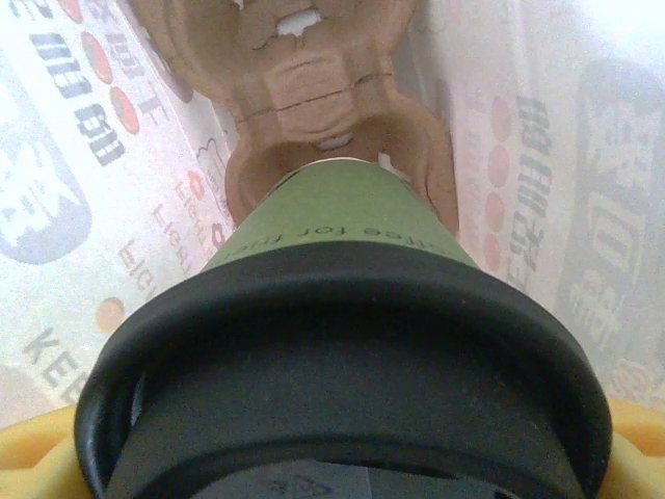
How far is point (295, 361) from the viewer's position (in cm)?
5.1

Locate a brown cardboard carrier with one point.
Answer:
(312, 94)

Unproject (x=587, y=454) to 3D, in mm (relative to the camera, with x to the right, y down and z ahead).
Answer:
(39, 32, 62)

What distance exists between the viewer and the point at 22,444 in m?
0.065

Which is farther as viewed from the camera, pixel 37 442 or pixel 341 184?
pixel 341 184

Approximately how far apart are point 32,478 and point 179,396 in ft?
0.087

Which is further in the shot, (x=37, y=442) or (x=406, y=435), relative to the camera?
(x=37, y=442)

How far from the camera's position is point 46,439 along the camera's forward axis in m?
0.066

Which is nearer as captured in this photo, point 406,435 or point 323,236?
point 406,435

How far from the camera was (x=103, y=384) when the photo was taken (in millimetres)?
57

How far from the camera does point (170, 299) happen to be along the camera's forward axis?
55 mm

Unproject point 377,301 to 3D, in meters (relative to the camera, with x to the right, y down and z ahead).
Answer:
(0.005, 0.007, 0.052)

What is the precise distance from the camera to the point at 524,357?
5.7cm

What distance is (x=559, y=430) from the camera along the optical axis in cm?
6.5

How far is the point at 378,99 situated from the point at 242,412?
0.149 metres

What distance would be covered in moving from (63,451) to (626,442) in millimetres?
89

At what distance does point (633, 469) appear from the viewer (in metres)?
0.059

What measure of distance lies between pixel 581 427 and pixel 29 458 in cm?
8.7
